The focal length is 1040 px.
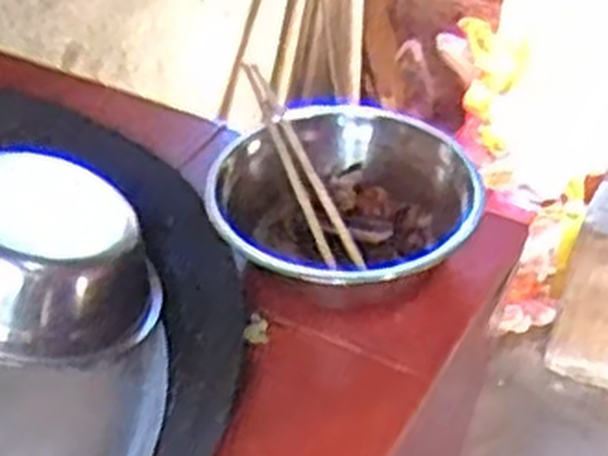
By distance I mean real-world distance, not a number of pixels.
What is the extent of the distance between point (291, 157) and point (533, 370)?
3.614 ft

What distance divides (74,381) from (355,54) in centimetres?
157.6

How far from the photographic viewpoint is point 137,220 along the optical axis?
0.840m

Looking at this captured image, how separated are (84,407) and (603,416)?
1229mm

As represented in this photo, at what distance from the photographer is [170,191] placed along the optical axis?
880 millimetres

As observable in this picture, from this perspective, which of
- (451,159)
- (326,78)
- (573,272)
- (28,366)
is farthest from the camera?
(326,78)

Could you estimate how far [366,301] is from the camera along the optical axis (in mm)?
798

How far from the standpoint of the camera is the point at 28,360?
749 millimetres

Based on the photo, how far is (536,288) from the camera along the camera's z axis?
198.0 cm

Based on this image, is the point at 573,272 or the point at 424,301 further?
the point at 573,272

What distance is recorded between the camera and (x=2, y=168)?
0.809m

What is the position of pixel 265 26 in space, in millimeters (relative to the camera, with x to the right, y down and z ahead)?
(-74, -389, 2039)

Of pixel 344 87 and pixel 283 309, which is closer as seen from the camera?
pixel 283 309

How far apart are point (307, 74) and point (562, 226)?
636mm

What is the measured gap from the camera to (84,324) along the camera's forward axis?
77.9 centimetres

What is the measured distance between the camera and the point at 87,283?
77.2 centimetres

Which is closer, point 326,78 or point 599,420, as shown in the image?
point 599,420

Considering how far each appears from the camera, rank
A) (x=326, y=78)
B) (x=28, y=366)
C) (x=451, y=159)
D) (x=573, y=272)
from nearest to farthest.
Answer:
(x=28, y=366), (x=451, y=159), (x=573, y=272), (x=326, y=78)

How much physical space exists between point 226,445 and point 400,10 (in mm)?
1739

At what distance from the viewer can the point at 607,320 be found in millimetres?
1712

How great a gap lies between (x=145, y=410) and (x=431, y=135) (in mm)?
318

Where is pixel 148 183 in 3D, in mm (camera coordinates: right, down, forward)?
(-134, -38, 906)

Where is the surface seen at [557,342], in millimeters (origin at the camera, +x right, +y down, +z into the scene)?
(431, 195, 1744)
